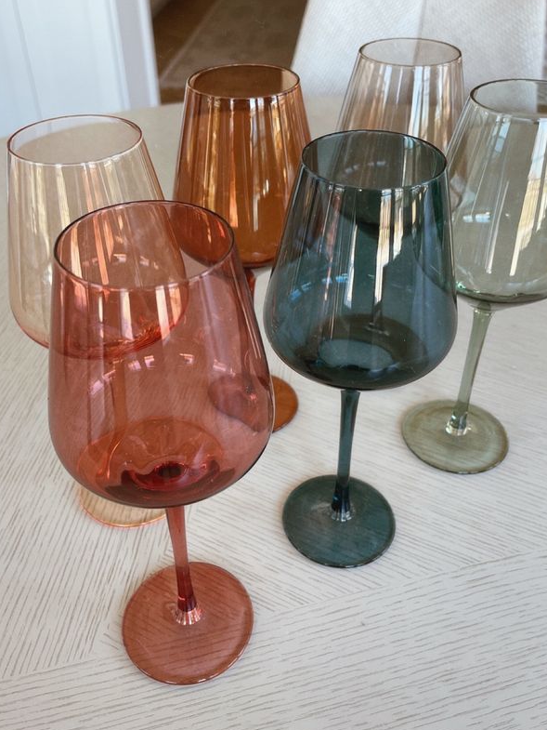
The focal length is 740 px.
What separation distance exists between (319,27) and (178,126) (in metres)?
0.38

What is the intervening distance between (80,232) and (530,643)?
0.31 m

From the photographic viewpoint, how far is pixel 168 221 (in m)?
0.37

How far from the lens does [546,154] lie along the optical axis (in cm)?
41

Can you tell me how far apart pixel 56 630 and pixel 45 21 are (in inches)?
65.4

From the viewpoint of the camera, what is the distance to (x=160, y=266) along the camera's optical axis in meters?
0.41

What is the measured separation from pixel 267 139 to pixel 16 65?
1.53 metres

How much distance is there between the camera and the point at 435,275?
36 centimetres

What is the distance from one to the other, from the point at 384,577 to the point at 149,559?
5.4 inches

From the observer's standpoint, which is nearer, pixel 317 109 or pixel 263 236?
pixel 263 236

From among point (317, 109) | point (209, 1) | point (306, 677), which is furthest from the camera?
point (209, 1)

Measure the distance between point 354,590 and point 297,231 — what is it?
0.66 feet

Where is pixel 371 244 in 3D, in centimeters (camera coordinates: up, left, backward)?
(6, -5, -35)

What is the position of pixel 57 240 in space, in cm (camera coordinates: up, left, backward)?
(5, 9, -31)

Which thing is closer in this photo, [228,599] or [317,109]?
[228,599]

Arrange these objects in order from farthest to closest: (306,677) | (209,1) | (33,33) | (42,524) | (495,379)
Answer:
(209,1) > (33,33) > (495,379) > (42,524) > (306,677)

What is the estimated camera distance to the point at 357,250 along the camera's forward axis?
35cm

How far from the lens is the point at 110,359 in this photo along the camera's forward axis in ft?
0.99

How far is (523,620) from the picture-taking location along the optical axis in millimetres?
403

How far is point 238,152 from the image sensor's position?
1.49ft

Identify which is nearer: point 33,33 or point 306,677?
point 306,677

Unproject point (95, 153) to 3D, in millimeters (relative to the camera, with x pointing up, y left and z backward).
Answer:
(146, 123, -502)

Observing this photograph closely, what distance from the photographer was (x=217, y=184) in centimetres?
47
